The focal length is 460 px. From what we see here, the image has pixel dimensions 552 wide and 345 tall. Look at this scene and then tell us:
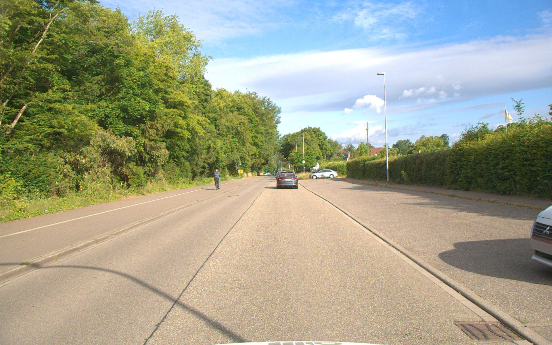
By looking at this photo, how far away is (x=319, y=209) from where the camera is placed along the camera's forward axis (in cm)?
1797

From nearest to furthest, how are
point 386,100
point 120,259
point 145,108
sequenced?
point 120,259 < point 145,108 < point 386,100

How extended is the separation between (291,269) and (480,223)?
269 inches

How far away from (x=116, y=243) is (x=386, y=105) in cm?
2909

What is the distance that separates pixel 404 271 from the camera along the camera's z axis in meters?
7.15

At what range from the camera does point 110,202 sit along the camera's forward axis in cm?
2390

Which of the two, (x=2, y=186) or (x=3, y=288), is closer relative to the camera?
(x=3, y=288)

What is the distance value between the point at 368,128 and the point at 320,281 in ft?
224

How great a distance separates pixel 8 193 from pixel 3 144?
13.7 ft

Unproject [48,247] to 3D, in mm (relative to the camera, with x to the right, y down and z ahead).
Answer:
(-4797, 1524, 9588)

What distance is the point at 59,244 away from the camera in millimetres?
10080

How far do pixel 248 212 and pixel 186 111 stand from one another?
28.7 metres

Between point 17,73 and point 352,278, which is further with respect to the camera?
point 17,73

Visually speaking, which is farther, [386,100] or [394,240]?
[386,100]

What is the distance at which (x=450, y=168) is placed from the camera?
80.6 feet

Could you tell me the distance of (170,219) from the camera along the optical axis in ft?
53.3

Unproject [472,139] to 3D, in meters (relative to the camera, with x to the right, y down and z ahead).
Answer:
(9.70, -1.44, 23.50)

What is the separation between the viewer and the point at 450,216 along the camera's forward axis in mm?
13699

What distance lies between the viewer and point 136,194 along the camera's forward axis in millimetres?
29844

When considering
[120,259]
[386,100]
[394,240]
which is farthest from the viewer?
[386,100]

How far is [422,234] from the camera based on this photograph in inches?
419

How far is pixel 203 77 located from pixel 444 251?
58304mm

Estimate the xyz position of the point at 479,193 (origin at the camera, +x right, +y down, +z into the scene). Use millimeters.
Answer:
(8716, 996, 20382)
